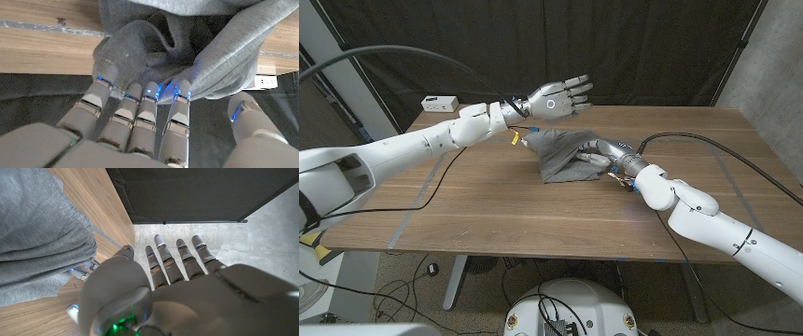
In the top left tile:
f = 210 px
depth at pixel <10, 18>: 0.263 m
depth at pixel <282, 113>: 0.910 m
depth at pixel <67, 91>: 0.542 m
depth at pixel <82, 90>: 0.555 m
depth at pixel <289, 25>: 0.356 m
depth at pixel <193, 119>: 0.699 m
